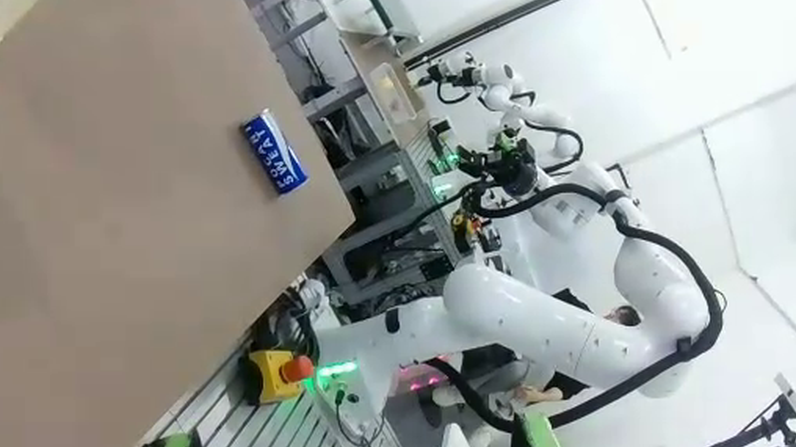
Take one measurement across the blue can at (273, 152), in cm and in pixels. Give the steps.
True span ≈ 13.0 cm
Endpoints: (254, 117), (294, 188)
Apparent span = sqrt((294 - 254)^2 + (188 - 117)^2) = 81 px
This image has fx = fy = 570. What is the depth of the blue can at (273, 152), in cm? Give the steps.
Depth = focal length * true span / apparent span = 570 * 13.0 / 81 = 91.5 cm
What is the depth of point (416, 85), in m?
3.163
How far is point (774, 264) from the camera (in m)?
3.664
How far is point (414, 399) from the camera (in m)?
3.511
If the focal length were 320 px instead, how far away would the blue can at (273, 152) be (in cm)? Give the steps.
Depth = focal length * true span / apparent span = 320 * 13.0 / 81 = 51.4 cm
